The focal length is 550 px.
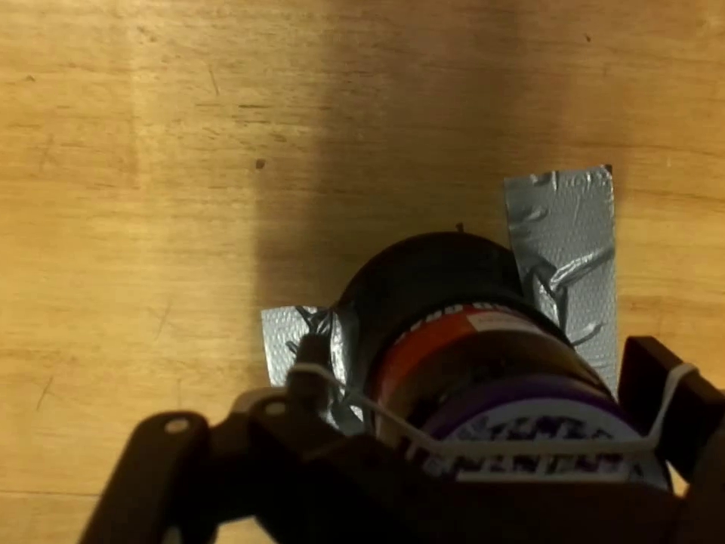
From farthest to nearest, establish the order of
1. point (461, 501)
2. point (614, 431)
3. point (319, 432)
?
1. point (614, 431)
2. point (319, 432)
3. point (461, 501)

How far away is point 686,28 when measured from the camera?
8.94 inches

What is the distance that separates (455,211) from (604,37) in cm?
9.3

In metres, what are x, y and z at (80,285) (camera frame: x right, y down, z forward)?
(-0.126, 0.006, 0.251)

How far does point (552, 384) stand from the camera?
132 mm

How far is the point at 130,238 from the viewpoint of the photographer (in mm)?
246

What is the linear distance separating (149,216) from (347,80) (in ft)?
0.341

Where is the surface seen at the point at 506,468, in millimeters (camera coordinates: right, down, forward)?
(31, 42, 118)

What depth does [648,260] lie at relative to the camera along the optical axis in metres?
0.248

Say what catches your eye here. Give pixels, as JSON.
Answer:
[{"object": "elastic band", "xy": [540, 448]}]

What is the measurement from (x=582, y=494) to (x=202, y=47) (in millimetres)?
216

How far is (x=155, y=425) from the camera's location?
106 millimetres

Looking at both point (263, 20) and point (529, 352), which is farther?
point (263, 20)

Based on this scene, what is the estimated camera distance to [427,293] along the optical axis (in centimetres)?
20.3

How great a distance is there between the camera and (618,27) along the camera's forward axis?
22.7 cm

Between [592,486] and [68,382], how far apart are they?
0.794 ft

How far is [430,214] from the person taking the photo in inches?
9.59

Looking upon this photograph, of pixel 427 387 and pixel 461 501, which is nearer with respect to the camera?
pixel 461 501
